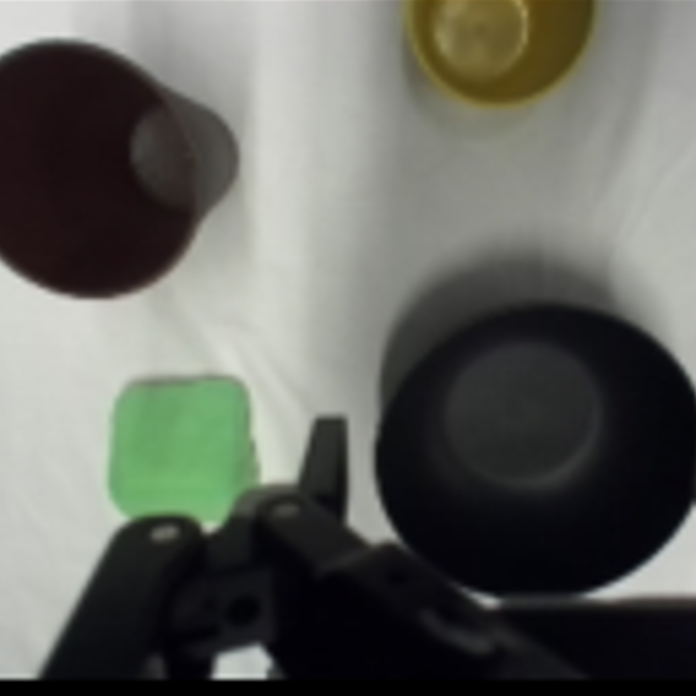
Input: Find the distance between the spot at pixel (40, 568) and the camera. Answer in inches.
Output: 18.5 inches
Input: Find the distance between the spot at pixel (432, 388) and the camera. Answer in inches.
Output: 15.3 inches
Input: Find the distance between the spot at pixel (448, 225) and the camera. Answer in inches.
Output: 14.5 inches
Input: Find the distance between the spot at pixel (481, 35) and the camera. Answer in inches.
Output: 13.2 inches
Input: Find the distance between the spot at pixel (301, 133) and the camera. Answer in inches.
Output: 14.3 inches
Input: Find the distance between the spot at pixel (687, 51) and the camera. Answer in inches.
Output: 12.9 inches
